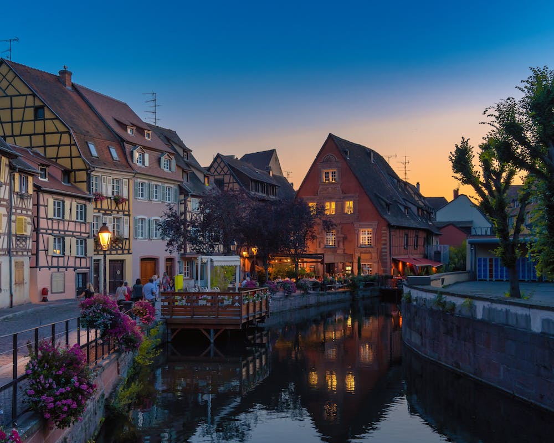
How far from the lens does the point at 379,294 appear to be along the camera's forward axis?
56781 millimetres

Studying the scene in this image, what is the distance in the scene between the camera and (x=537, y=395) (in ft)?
50.0

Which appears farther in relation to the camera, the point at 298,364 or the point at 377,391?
the point at 298,364

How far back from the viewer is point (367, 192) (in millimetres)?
61438

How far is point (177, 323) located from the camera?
26438 mm

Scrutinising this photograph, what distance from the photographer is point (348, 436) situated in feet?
48.1

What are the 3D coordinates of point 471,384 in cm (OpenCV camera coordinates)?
(545, 455, 1859)

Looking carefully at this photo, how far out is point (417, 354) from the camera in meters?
24.6

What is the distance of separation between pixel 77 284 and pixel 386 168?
44.9 meters

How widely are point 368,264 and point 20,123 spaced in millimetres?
32896

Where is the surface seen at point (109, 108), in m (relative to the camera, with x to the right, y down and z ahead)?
(-11.99, -8.13, 47.69)

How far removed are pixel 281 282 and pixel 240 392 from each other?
22.6 meters

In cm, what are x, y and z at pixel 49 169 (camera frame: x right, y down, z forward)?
(-1298, -296, 3791)

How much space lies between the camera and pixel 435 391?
61.7ft

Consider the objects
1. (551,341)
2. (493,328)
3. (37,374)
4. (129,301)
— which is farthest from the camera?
(129,301)

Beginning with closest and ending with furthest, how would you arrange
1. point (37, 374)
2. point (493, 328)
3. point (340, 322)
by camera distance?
1. point (37, 374)
2. point (493, 328)
3. point (340, 322)

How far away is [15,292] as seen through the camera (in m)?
31.8

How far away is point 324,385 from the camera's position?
66.1 ft

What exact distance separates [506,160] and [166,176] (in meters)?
32.3

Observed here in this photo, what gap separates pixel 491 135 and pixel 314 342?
1258cm

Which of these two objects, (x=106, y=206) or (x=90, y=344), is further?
(x=106, y=206)

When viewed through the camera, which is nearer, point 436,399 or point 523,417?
point 523,417

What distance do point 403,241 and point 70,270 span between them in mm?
34975
